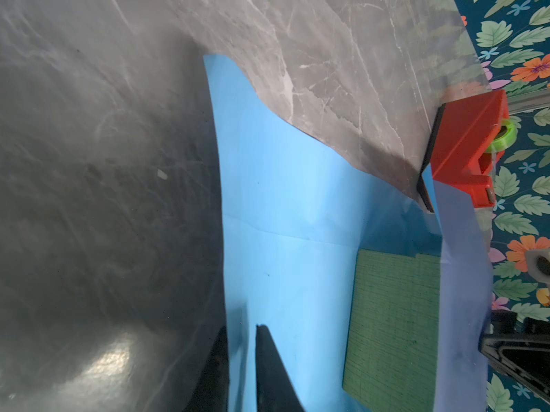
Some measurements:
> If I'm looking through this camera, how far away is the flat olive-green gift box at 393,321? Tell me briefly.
The depth is 20.0 cm.
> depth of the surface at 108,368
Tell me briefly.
9.9 cm, roughly.
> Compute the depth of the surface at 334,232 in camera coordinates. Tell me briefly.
The depth is 20.8 cm.
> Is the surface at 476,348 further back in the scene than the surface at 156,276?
yes
